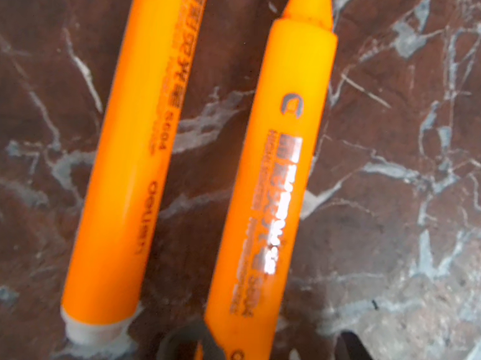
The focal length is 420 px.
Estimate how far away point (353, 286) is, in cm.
10.3
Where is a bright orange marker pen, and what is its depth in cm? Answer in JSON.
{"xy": [104, 284], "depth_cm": 8.5}
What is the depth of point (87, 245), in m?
0.086
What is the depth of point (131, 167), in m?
0.087
